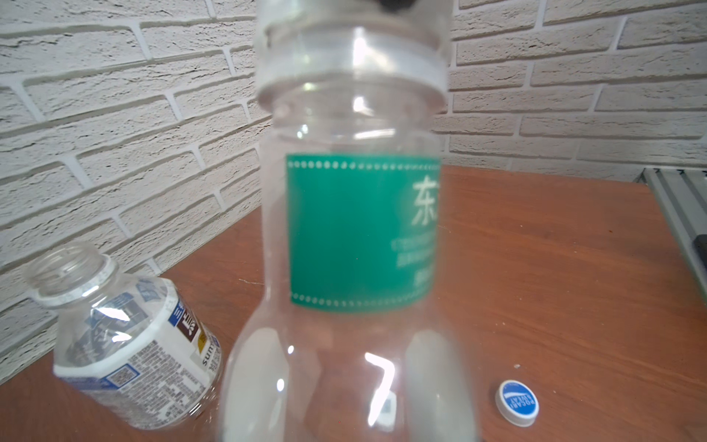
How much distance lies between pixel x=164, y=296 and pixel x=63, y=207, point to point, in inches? 15.4in.
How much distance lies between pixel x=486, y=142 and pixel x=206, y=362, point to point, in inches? 25.7in.
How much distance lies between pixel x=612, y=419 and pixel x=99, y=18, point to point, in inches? 29.5in.
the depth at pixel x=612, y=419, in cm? 20.7cm.
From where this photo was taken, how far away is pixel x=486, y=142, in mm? 585mm.
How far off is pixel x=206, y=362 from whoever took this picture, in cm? 17.5cm.
